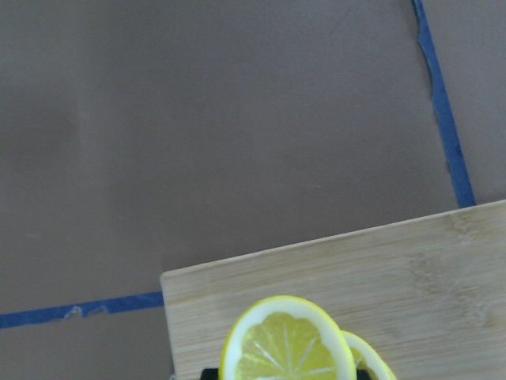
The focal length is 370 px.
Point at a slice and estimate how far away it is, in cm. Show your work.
Location: (285, 338)
Endpoints: (228, 338), (343, 338)
Size in pixels = 343 - 228 = 115 px
True size ~ 4.1 cm
Distance = focal length * true size / size in pixels = 370 * 4.1 / 115 = 13.2 cm
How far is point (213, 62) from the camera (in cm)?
27.0
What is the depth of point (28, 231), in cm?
27.4
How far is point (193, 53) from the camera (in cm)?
27.3
